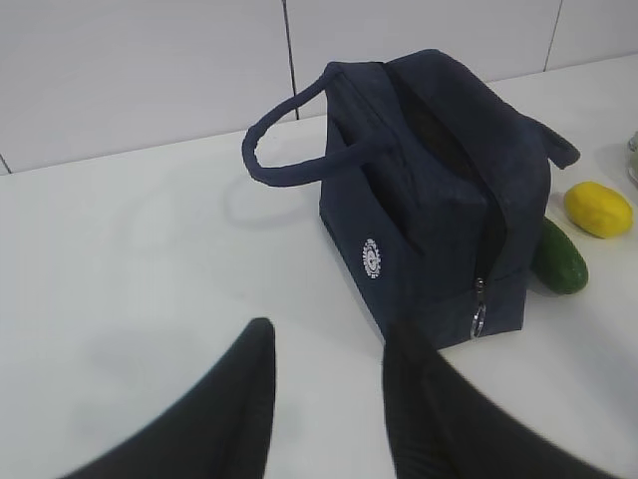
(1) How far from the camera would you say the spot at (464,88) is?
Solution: 39.9 cm
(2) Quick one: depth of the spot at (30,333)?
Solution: 47.3 cm
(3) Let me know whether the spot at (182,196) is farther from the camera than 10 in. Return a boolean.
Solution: True
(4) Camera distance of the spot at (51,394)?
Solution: 42.7 cm
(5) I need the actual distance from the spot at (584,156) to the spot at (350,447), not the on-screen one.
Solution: 47.5 cm
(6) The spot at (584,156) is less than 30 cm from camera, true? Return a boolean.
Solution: False
